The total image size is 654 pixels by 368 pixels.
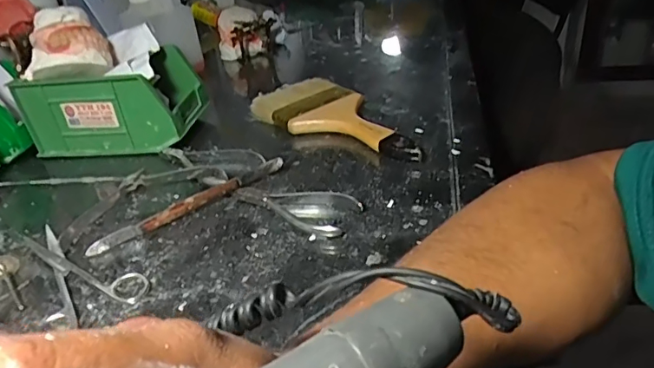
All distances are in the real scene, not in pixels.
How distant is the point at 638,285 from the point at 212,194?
30.9 cm

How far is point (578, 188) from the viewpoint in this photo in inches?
10.81

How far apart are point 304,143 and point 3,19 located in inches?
16.40

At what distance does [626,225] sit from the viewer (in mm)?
269

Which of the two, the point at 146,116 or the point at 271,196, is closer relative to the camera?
the point at 271,196

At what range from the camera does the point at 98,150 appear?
540mm

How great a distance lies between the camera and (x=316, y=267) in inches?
13.59

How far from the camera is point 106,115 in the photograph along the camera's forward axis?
51.6 cm

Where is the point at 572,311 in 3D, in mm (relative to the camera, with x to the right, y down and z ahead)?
(120, 62, 242)

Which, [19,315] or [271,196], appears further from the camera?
[271,196]

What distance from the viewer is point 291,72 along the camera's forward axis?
2.627ft

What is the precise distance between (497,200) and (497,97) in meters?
1.216

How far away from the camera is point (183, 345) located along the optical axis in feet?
0.418

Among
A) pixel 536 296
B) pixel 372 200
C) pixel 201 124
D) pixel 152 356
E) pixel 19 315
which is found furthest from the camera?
pixel 201 124

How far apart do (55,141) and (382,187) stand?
364 millimetres

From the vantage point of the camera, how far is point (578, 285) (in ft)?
0.801

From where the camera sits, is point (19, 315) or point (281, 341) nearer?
point (281, 341)

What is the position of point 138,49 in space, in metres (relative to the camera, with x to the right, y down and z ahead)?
(-0.207, -0.148, 0.547)

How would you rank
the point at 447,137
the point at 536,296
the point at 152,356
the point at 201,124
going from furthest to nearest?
the point at 201,124
the point at 447,137
the point at 536,296
the point at 152,356

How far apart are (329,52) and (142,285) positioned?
1.687 feet

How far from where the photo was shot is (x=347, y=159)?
470 mm

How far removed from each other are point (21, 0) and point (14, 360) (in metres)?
0.661

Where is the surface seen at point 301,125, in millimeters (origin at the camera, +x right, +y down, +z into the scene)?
(-27, -62, 522)
